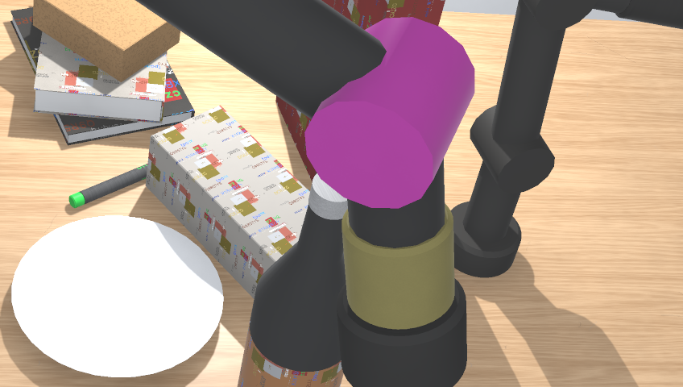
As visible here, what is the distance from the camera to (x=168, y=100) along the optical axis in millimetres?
1420

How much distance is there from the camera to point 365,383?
85.1 cm

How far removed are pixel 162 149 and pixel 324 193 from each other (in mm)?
374

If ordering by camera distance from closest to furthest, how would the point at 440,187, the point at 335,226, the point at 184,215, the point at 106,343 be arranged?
the point at 440,187
the point at 335,226
the point at 106,343
the point at 184,215

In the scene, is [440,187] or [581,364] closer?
[440,187]

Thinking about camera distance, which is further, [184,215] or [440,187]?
[184,215]

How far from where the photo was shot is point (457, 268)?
1.34 metres

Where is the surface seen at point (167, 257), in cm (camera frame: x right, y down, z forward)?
(-15.2, 5.6, 128.7)

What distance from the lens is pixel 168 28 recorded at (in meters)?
1.40

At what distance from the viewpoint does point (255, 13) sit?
734mm

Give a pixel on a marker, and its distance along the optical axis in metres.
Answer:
(108, 186), 1.332 metres

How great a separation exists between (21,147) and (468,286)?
43.0cm

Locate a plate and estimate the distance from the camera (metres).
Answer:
(117, 296), 1.255 metres

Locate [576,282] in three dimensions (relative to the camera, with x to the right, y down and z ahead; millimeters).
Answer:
(216, 82, 1361)

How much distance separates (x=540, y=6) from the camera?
1.11 meters

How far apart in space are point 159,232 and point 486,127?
30.1 cm

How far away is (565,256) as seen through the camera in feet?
4.53

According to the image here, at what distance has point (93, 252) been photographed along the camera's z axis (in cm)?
128.1

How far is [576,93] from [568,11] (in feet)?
1.42
